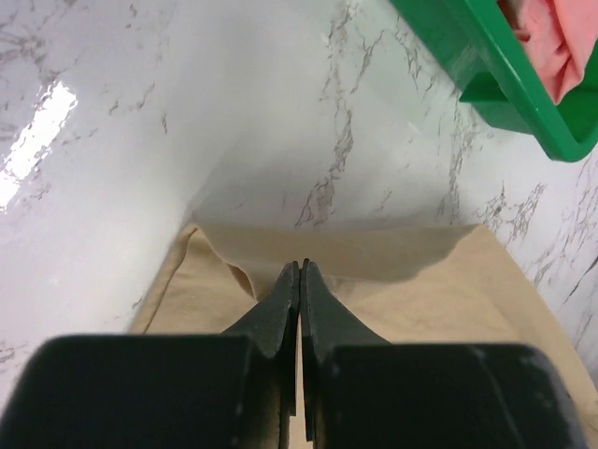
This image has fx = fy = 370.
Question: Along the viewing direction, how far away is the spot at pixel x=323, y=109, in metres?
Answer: ~0.199 metres

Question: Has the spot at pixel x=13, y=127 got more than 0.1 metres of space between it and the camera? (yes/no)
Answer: yes

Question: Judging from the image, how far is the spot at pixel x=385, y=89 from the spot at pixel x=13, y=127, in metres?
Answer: ~0.181 metres

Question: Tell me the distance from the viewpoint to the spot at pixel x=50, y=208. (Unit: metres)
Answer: ~0.159 metres

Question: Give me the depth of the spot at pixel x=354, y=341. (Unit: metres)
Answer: ~0.076 metres

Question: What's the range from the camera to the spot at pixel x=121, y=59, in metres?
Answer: ~0.153 metres

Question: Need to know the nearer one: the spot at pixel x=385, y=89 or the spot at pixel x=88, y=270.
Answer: the spot at pixel x=88, y=270

